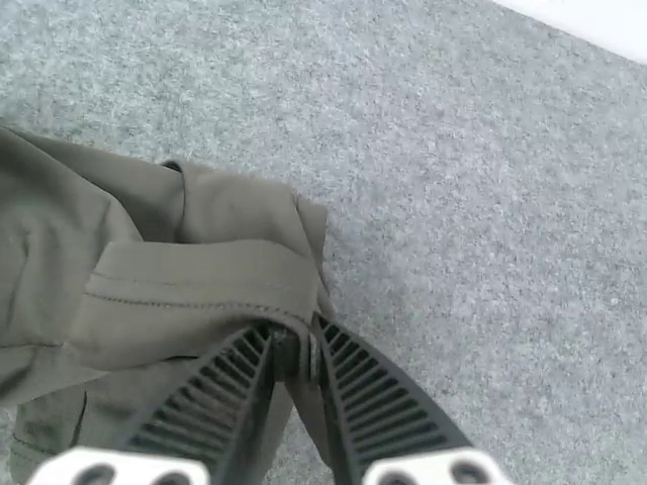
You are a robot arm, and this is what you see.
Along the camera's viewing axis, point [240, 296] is 0.137 metres out.
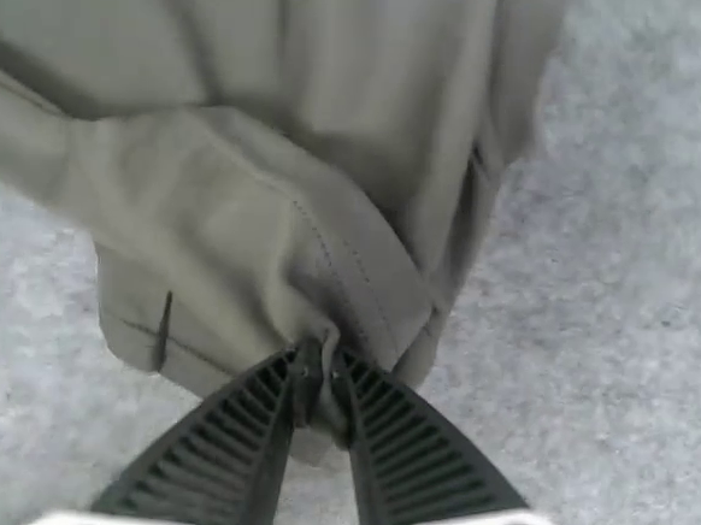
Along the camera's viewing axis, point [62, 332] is 0.217 metres out.
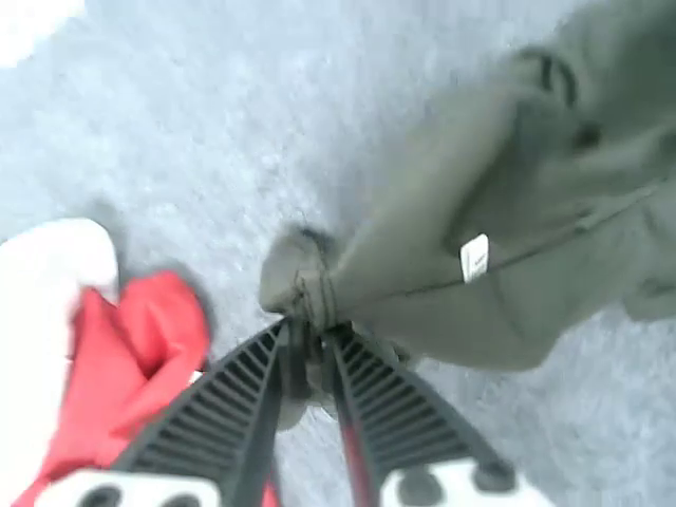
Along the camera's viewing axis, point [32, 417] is 0.274 metres out.
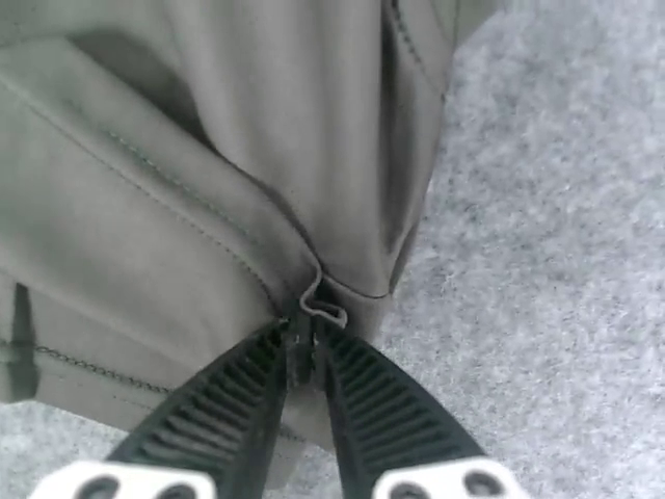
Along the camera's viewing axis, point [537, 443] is 0.160 metres out.
